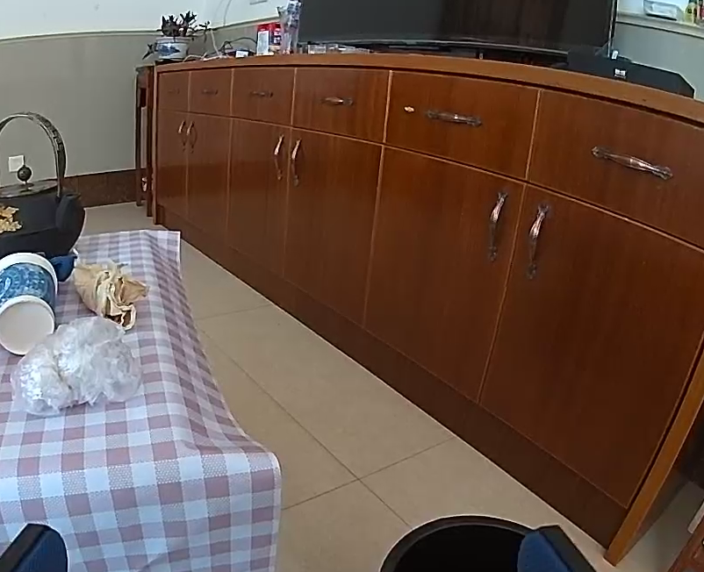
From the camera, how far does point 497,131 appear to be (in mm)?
940

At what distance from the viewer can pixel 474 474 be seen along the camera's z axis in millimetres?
1017

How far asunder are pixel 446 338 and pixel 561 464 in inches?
13.90

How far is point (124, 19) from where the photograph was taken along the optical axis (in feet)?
8.11

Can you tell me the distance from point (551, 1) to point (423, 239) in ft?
2.13

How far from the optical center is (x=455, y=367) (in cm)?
110.3

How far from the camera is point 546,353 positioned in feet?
3.02

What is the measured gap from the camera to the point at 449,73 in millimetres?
1001

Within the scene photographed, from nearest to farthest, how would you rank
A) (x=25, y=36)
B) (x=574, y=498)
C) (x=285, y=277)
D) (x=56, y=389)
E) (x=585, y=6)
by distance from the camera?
(x=56, y=389), (x=574, y=498), (x=585, y=6), (x=285, y=277), (x=25, y=36)

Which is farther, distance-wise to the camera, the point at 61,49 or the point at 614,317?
the point at 61,49

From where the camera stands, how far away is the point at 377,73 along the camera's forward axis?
115.5 cm

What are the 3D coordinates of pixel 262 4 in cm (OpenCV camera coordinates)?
(-36.9, -132.0, 223.9)

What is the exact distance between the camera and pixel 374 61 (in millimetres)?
1159

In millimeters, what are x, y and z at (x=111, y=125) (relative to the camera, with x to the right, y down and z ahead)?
(-1261, -912, 2636)

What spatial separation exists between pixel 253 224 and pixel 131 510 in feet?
4.82

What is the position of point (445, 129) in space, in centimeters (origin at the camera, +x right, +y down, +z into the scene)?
(18.8, -31.4, 103.4)

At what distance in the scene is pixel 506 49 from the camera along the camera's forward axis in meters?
1.19

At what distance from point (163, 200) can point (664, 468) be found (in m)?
2.23

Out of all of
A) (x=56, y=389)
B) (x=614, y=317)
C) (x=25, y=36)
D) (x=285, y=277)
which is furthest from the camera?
(x=25, y=36)

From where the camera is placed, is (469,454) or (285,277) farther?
(285,277)

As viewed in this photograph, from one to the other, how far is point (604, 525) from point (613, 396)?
245mm

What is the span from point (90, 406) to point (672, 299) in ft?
2.54

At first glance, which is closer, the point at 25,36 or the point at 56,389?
the point at 56,389
